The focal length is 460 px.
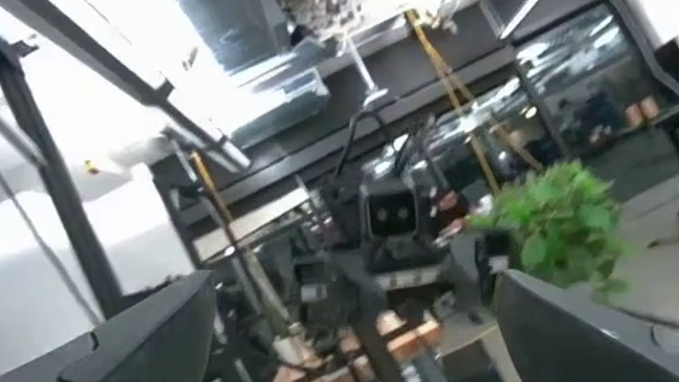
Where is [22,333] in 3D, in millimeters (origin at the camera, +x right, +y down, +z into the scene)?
(-2878, 1286, 4003)

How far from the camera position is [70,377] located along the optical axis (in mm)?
58

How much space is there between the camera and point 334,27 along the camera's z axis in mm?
3862

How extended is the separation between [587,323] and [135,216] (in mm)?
4955

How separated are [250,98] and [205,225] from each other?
66.73 inches

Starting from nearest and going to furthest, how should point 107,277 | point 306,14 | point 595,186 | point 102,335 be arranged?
point 102,335, point 595,186, point 107,277, point 306,14

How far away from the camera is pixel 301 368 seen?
194.7 centimetres

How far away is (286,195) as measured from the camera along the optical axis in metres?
5.422

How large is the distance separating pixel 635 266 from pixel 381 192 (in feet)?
14.413

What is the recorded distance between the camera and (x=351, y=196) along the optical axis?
42.4 centimetres

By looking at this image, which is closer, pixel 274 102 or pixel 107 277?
pixel 107 277

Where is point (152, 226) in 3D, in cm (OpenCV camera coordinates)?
(-187.1, 35.5, 454.1)

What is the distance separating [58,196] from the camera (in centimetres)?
76.4

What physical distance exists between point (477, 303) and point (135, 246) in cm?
469.9

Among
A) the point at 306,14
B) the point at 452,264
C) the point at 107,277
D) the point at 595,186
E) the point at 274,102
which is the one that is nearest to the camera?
the point at 452,264

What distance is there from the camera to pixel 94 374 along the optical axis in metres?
0.059

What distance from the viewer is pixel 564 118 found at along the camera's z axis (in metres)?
5.053

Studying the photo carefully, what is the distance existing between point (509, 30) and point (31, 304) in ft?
17.929

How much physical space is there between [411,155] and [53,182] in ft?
15.474

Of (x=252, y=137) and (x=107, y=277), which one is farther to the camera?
(x=252, y=137)

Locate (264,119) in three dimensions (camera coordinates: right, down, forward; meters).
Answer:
(-0.784, -0.739, 4.843)

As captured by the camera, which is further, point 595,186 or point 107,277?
point 107,277

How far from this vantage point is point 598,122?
5021 millimetres
